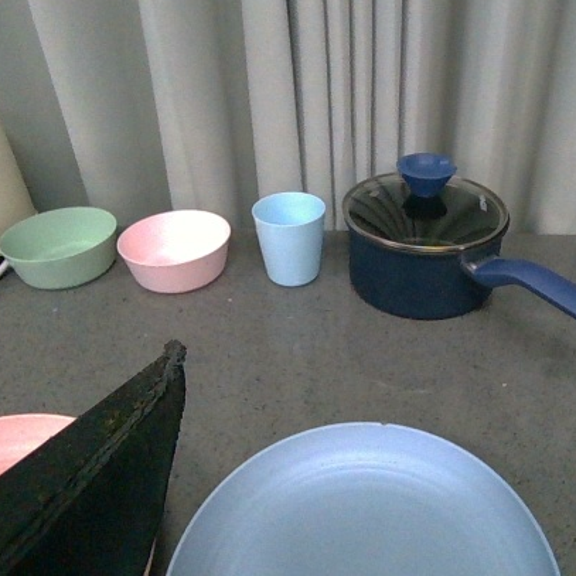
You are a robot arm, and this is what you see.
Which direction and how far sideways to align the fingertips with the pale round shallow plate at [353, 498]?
Left 1.8 cm.
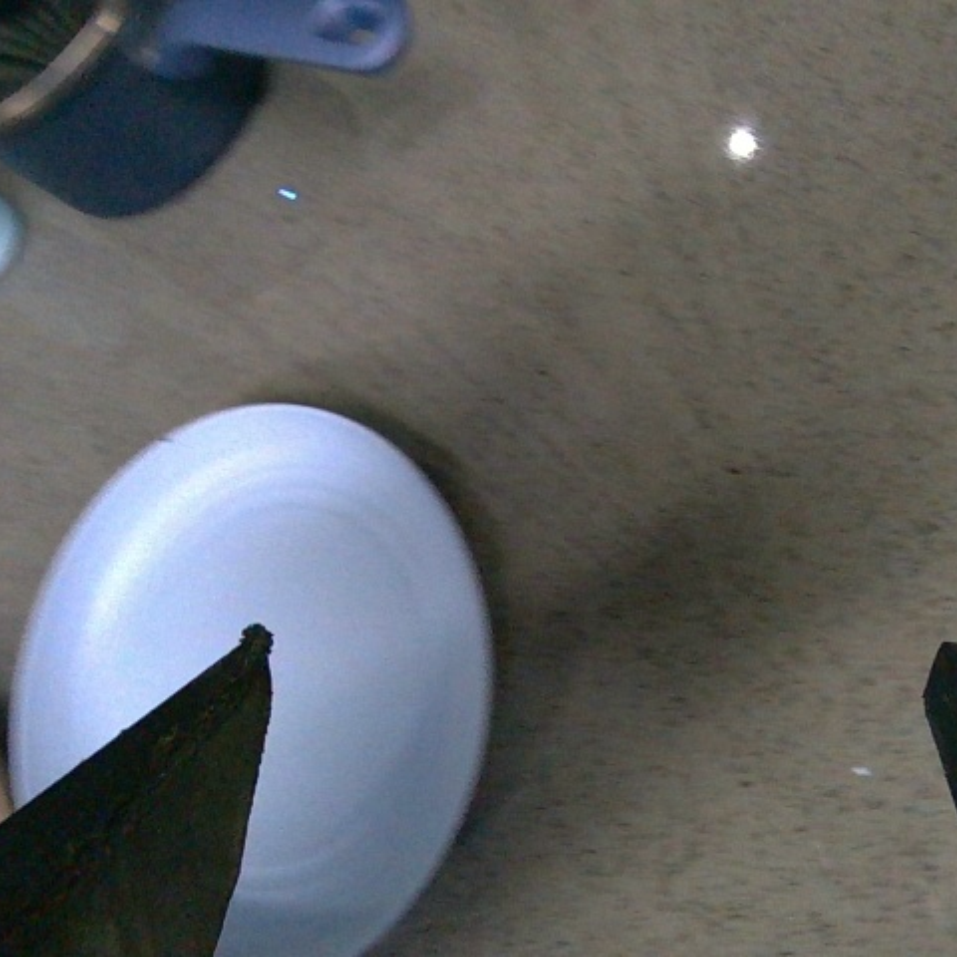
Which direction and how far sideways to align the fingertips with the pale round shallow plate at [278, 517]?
Left 11.3 cm.
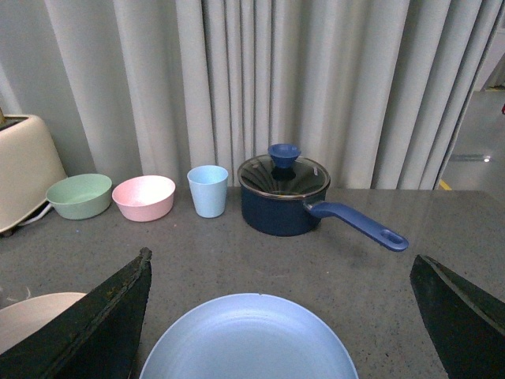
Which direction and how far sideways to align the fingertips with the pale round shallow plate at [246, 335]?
Left 1.6 cm.
